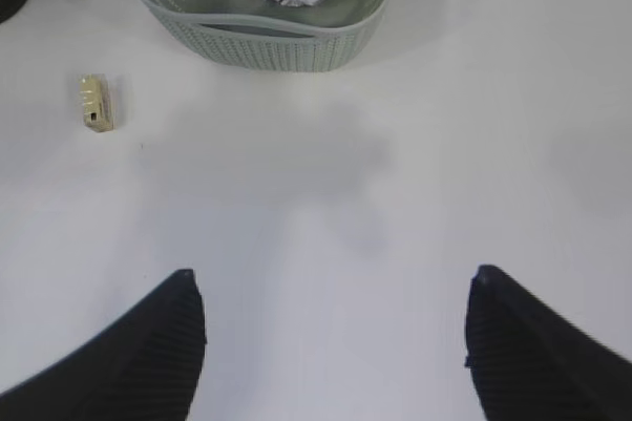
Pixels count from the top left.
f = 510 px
jaws-to-sage-green basket at pixel <211, 32> translation: left by 6 centimetres, up by 3 centimetres and forward by 20 centimetres
TCP to the small yellow eraser at pixel <95, 97> along tool axis: 23 centimetres
the small yellow eraser at pixel <95, 97> left/right of gripper: left
